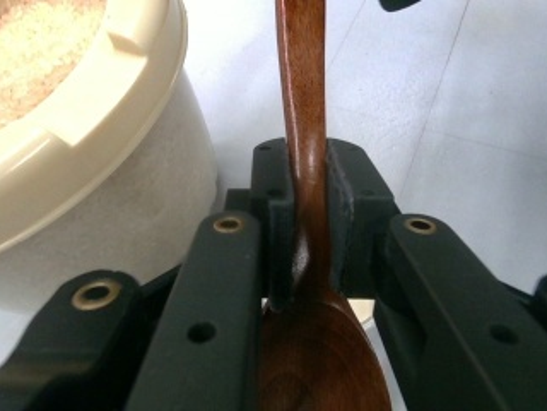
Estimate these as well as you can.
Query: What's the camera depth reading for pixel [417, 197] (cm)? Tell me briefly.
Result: 25.1 cm, roughly.
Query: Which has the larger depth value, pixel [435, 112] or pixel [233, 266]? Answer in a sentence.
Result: The farther one is pixel [435, 112].
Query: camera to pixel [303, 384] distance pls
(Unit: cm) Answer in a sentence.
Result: The depth is 9.9 cm.
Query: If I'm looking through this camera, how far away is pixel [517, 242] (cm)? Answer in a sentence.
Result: That's 22.7 cm.
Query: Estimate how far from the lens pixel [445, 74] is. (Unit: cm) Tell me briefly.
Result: 30.3 cm from the camera.
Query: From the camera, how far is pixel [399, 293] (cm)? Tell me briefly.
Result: Close to 7.9 cm.
